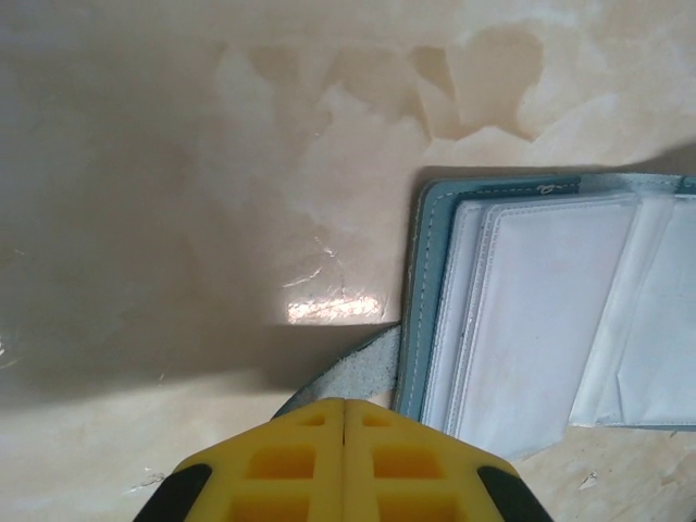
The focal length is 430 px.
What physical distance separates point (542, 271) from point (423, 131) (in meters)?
0.06

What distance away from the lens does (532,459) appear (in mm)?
186

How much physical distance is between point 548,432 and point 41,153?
0.17 m

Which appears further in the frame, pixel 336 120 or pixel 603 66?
pixel 603 66

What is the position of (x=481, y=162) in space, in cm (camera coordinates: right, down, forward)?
(3.7, -2.7, 11.3)

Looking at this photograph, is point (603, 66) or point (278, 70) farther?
point (603, 66)

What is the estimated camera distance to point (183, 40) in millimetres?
75

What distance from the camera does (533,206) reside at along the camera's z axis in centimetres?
11.2

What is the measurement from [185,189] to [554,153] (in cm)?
10.2

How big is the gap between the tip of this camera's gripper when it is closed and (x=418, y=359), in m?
0.04

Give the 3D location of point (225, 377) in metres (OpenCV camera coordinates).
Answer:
(-0.028, 0.028, 0.105)

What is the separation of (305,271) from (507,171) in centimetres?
6.3

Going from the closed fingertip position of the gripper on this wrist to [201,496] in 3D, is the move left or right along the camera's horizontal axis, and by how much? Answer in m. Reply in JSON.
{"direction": "left", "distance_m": 0.020}

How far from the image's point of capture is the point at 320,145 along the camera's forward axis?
0.09 meters

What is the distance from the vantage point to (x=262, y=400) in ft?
0.37

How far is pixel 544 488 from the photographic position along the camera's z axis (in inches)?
7.92

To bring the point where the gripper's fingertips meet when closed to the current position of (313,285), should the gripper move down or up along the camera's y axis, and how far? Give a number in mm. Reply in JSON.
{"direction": "up", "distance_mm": 29}

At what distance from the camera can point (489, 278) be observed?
4.54 inches

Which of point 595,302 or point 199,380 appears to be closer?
point 199,380

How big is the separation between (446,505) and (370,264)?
0.06m

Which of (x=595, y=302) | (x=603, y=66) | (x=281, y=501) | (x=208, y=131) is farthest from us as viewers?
(x=595, y=302)

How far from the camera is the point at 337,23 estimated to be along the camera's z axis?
0.280 ft

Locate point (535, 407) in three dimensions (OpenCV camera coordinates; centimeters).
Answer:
(6.8, 5.0, 14.8)

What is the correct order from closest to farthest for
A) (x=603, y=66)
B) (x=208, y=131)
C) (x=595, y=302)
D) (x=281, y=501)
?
(x=281, y=501)
(x=208, y=131)
(x=603, y=66)
(x=595, y=302)

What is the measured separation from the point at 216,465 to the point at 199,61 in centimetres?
6.9

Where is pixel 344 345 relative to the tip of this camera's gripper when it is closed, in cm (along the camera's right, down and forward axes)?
(0.0, -1.2, 2.3)

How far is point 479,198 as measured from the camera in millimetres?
112
